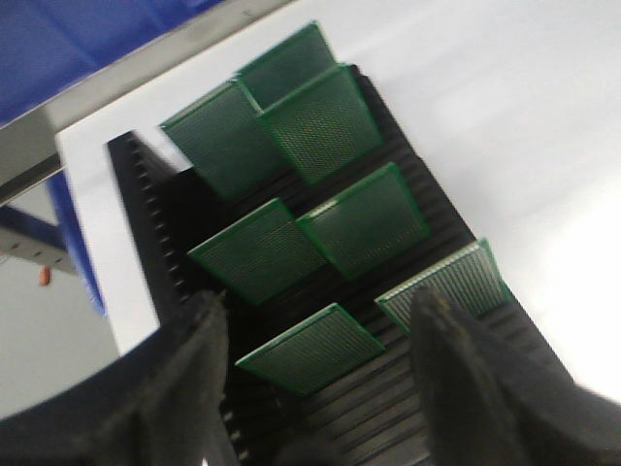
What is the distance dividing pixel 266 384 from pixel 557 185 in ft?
0.774

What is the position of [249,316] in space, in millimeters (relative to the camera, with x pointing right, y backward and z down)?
(-41, -316, 69)

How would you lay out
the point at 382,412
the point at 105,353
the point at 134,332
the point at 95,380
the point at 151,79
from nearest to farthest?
the point at 95,380, the point at 382,412, the point at 134,332, the point at 151,79, the point at 105,353

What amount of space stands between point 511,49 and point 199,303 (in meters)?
0.349

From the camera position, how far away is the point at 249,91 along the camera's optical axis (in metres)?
0.308

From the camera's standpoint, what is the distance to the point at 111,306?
0.370 meters

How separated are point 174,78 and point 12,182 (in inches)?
8.03

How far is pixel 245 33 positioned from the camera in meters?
0.435

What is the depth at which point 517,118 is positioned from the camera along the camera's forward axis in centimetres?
35.2

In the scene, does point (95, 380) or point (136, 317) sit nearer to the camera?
point (95, 380)

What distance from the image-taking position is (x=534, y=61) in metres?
0.364

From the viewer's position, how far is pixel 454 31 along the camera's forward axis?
1.273 feet

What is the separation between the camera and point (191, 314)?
10.7cm

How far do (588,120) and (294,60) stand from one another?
8.37 inches

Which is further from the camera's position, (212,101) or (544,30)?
(544,30)

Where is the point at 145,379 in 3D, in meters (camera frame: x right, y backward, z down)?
(-0.027, -0.079, 0.027)

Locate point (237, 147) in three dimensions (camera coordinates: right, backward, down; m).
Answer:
(-0.052, -0.331, -0.045)

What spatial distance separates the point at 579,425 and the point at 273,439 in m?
0.229

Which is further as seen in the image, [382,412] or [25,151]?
[25,151]

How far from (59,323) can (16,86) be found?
3.318ft

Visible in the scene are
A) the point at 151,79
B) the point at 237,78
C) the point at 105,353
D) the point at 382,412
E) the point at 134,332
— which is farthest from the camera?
the point at 105,353

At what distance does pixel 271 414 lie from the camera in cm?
27.9

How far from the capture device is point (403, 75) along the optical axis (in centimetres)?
38.5
